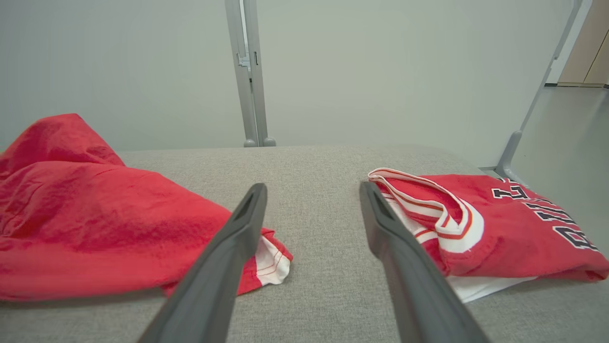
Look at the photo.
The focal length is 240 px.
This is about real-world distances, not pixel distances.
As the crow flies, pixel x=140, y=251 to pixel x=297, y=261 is 14.0 centimetres.
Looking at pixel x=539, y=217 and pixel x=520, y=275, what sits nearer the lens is pixel x=520, y=275.
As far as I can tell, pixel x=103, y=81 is 61.4 centimetres from the camera.
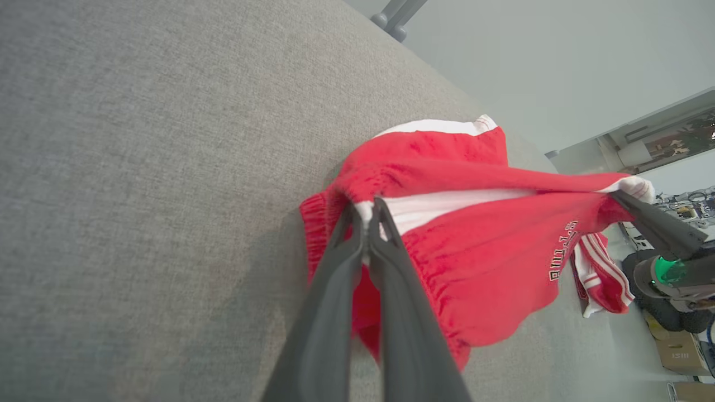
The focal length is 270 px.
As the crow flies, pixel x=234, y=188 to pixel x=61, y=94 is 8.3 centimetres.
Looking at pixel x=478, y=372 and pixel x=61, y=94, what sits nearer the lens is pixel x=61, y=94.
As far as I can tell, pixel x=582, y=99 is 83.2 centimetres from the camera.
